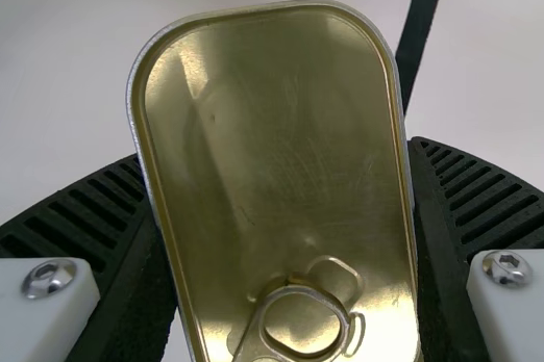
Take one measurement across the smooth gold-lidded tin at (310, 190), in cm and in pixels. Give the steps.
Real span ~ 5.4 cm
Endpoints: (154, 210), (409, 179)
Apparent span = sqrt((409 - 154)**2 + (210 - 179)**2) = 257 px
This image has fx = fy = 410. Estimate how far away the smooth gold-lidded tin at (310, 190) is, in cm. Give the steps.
Distance = focal length * real span / apparent span = 410 * 5.4 / 257 = 8.6 cm
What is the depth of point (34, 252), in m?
0.071
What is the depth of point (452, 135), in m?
0.288
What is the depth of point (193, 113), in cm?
8.3
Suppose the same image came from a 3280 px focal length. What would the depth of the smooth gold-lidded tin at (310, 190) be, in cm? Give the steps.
Distance = focal length * real span / apparent span = 3280 * 5.4 / 257 = 68.9 cm
